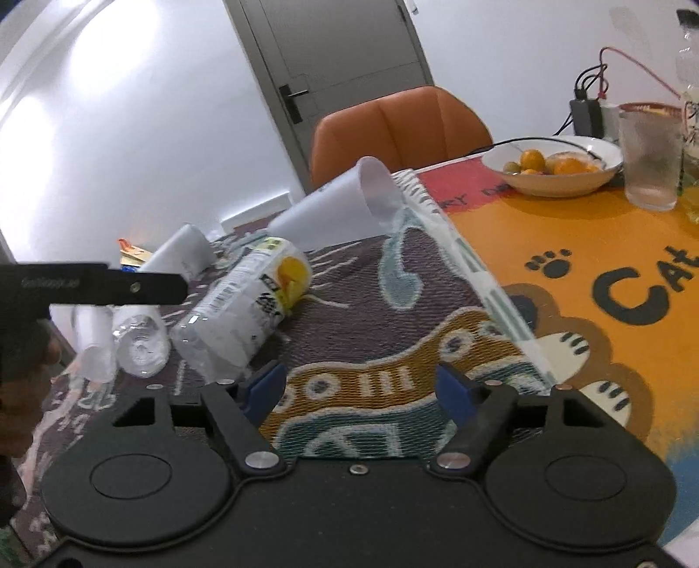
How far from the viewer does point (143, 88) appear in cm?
130.2

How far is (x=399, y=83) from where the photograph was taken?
147.7 cm

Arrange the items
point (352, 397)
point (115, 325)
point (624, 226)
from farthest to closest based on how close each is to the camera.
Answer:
1. point (115, 325)
2. point (624, 226)
3. point (352, 397)

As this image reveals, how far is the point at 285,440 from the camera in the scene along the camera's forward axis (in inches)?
6.75

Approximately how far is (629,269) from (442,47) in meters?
1.474

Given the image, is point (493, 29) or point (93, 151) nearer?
point (493, 29)

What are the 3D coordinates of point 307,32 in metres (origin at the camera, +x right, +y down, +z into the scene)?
(-0.260, -1.338, 1.291)

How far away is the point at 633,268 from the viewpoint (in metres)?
0.191

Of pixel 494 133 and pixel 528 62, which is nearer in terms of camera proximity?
pixel 528 62

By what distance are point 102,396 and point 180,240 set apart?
252 millimetres

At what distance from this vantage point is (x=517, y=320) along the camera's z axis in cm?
19.4

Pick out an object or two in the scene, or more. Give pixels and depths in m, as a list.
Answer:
- frosted cup [338,203]: 0.321 m

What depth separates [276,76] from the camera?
1407mm

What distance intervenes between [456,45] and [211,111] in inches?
50.52

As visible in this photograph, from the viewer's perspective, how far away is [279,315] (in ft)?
0.858

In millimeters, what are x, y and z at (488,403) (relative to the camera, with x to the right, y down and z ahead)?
(35, 31, 80)

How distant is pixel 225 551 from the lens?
3.3 centimetres

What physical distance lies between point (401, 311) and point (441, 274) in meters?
0.040
